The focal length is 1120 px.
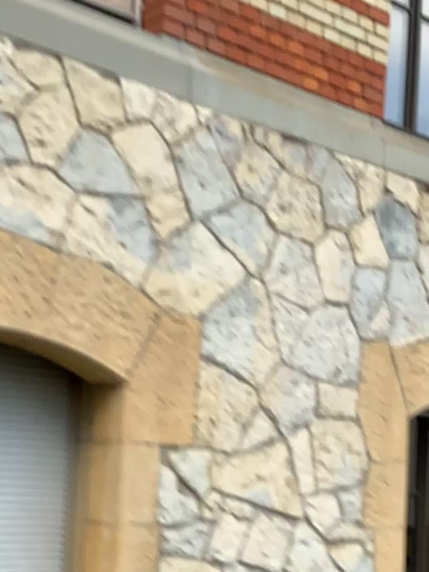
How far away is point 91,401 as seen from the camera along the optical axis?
492 cm

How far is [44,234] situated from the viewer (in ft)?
15.1

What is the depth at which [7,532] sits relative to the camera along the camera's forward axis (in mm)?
4758

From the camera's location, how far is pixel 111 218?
15.9 ft

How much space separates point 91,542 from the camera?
480cm

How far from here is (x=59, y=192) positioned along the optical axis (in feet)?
15.3

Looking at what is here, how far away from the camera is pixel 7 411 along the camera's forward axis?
4.82 metres

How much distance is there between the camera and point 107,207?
190 inches
